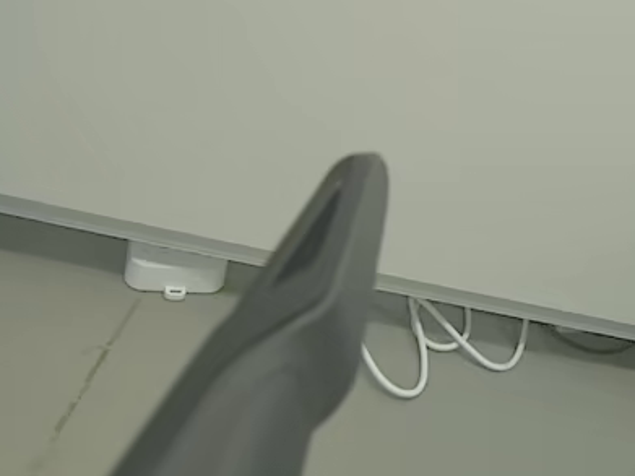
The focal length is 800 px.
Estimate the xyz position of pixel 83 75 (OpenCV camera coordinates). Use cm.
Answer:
(-19.4, -14.2, 74.9)

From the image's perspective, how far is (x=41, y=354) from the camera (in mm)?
803

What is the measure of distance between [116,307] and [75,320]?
0.037 metres

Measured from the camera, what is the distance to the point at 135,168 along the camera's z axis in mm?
799

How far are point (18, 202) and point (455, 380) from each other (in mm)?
450

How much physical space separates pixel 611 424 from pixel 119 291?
518 mm

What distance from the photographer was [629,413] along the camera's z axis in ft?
2.784

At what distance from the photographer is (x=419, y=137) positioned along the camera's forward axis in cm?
73.7

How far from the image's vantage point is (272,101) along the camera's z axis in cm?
73.7

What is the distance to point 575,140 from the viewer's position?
715 millimetres

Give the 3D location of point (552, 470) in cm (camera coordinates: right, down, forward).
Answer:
(22.6, 22.8, 77.7)

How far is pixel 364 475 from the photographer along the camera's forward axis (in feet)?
2.454

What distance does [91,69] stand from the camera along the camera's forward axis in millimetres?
744

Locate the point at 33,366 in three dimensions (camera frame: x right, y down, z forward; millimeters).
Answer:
(-231, 105, 793)

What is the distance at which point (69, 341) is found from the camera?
2.687ft

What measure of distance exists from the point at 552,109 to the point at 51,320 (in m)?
0.498

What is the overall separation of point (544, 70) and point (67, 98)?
416 millimetres
